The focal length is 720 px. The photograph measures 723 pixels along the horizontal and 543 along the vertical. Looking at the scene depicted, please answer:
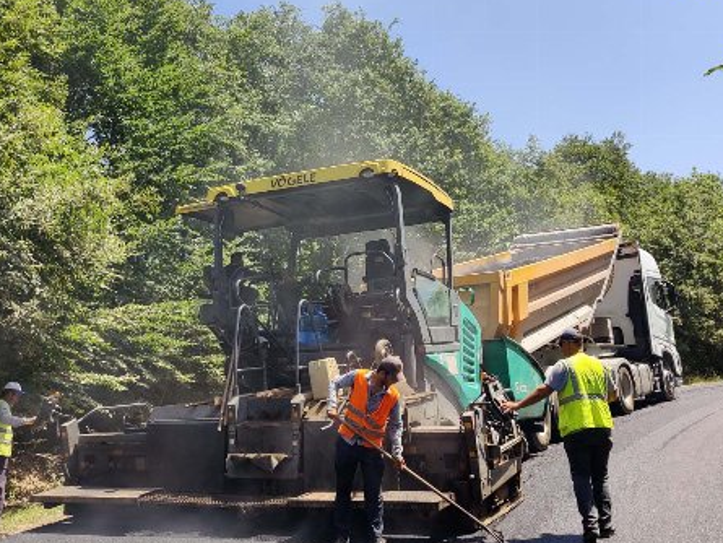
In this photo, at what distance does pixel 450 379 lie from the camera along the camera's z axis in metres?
6.68

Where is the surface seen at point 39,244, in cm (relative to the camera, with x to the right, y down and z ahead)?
(-377, -31, 821)

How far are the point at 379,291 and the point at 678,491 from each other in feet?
11.3

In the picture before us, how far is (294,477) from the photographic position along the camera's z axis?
586cm

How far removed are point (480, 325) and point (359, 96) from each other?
1442 cm

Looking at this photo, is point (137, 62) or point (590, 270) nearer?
point (590, 270)

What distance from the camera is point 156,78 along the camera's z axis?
15580 millimetres

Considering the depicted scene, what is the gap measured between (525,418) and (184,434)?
4786 millimetres

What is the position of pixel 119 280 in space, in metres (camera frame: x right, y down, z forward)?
(-4.27, 0.15, 12.48)

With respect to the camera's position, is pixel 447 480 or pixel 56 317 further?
pixel 56 317

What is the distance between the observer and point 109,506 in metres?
6.40

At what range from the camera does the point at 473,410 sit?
230 inches

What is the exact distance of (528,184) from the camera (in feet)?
123

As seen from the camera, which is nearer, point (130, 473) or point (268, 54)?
point (130, 473)

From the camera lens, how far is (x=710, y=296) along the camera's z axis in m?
31.1

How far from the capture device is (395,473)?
5874mm

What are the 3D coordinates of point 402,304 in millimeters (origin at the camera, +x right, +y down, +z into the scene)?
(341, 280, 6280)

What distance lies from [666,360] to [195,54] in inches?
588

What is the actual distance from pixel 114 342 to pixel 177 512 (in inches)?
224

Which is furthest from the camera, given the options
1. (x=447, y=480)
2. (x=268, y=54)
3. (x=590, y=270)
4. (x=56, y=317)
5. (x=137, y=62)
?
(x=268, y=54)

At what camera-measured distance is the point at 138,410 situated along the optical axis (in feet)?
27.9

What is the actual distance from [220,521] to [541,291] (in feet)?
20.5

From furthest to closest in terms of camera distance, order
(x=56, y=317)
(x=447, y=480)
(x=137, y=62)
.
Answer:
(x=137, y=62), (x=56, y=317), (x=447, y=480)
